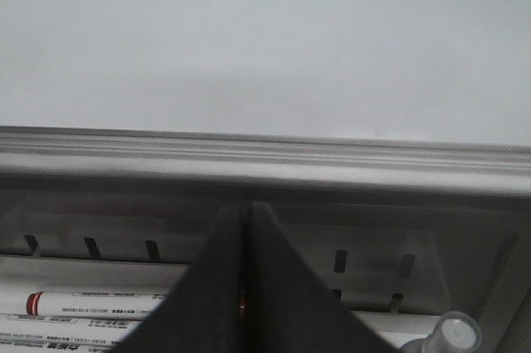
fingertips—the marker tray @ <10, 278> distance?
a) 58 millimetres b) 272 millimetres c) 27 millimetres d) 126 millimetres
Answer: b)
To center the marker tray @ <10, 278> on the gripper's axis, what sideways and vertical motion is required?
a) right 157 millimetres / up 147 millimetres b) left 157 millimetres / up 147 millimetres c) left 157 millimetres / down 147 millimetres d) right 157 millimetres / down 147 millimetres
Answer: c)
